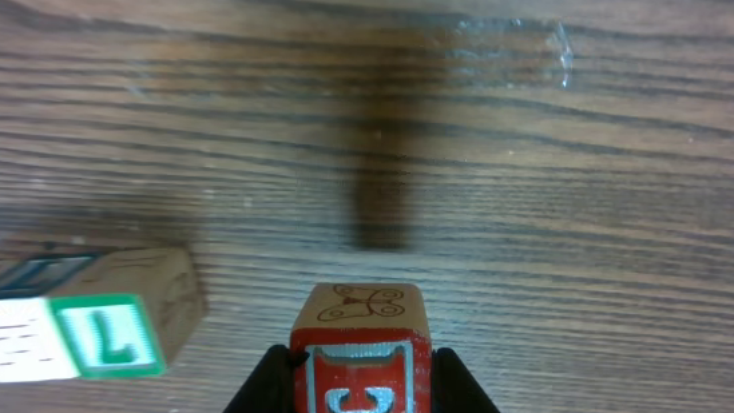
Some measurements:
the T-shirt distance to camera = Not in view
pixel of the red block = x=360, y=373
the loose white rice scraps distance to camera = Not in this picture
